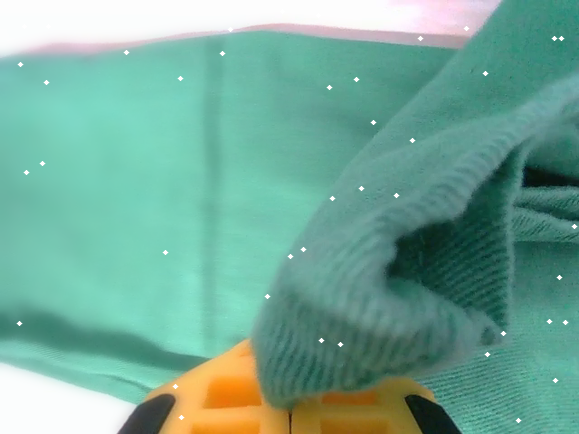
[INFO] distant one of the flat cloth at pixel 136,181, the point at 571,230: The flat cloth at pixel 136,181
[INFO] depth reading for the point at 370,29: 0.207 meters
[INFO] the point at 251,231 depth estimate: 0.227 meters
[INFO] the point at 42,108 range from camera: 0.278 meters
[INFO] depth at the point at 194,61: 0.239 meters
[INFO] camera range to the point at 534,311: 0.179 meters
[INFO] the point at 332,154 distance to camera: 0.213 meters
